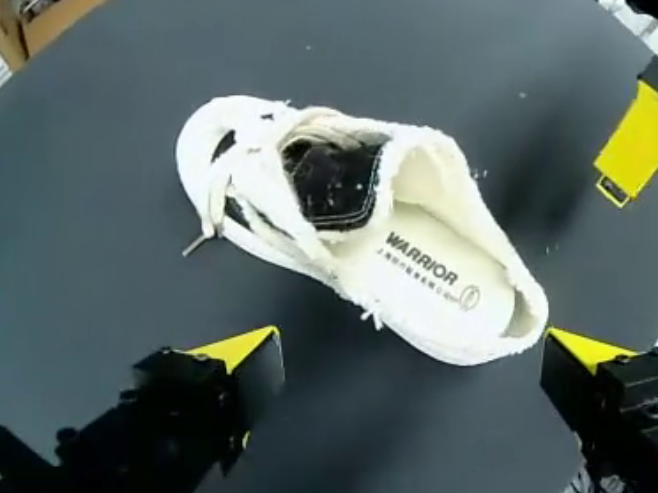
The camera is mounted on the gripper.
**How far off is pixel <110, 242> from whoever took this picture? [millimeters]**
250 millimeters

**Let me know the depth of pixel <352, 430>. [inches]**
8.7 inches

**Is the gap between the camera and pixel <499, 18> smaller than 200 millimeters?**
no

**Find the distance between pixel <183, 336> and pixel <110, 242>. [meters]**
0.091 meters

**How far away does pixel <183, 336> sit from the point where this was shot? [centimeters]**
23.3 centimeters

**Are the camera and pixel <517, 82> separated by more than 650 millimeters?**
no

